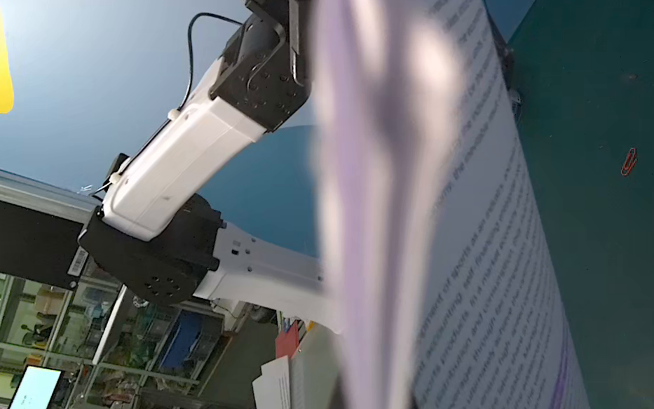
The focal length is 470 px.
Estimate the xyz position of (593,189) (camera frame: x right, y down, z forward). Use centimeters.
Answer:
(29.6, -1.8, 50.7)

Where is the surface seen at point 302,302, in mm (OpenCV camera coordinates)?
(-25, 98, 577)

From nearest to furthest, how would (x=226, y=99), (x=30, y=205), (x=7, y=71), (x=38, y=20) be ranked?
(x=226, y=99) → (x=38, y=20) → (x=7, y=71) → (x=30, y=205)

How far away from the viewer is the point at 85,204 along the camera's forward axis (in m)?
0.898

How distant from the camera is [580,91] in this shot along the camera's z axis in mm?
553

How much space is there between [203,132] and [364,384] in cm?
33.8

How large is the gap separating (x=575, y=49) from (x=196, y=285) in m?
0.530

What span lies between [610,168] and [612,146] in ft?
0.075

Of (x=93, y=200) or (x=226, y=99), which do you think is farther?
(x=93, y=200)

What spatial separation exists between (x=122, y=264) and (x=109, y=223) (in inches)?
1.59

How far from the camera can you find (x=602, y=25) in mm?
542

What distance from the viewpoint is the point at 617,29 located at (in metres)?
0.518

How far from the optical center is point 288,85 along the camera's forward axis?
351 millimetres

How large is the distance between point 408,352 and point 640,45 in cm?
55.6

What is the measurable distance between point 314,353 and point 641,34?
0.843 metres

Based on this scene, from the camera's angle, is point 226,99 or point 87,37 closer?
point 226,99

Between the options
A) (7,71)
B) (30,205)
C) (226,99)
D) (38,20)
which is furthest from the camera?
(30,205)

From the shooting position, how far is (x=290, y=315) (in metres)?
0.592

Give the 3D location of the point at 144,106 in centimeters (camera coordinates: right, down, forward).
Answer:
(-30.2, -15.9, 79.6)

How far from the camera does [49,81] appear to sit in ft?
2.487

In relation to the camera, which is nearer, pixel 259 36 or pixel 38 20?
pixel 259 36

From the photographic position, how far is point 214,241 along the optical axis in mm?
522

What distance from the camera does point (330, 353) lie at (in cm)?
100.8
